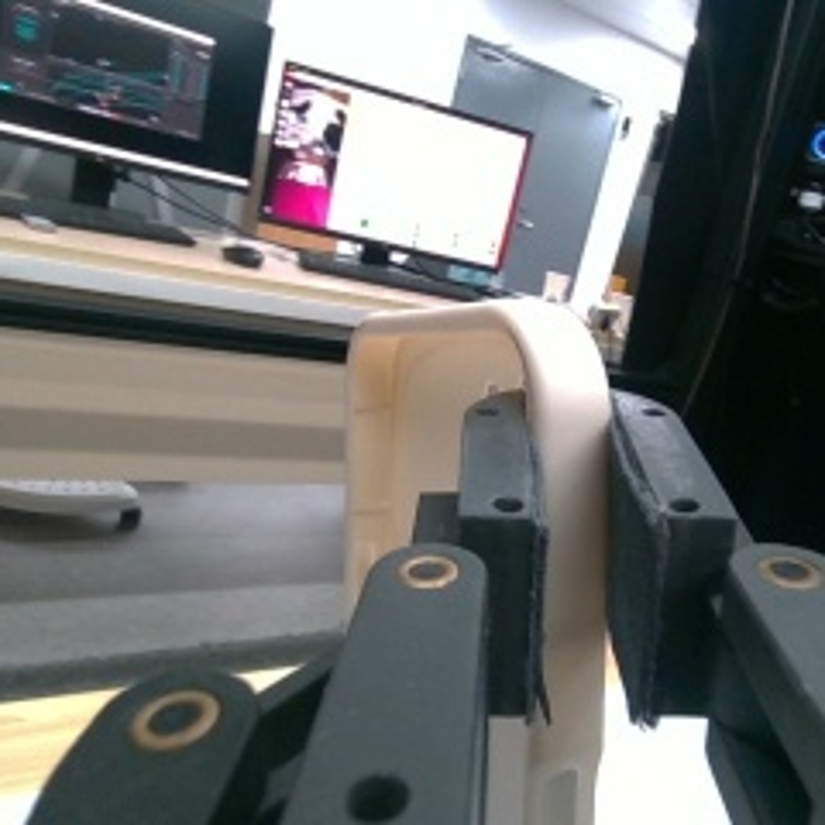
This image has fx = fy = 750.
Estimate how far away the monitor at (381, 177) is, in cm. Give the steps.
True size ≈ 62.0 cm
Edges: (268, 145), (512, 215)
Apparent size = √((512 − 268)² + (215 − 145)²) = 254 px
Distance from the camera = focal length × true size / apparent size = 750 × 62.0 / 254 = 183.1 cm
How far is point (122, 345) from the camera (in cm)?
129.7
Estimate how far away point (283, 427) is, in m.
1.507
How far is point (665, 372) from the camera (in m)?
1.569
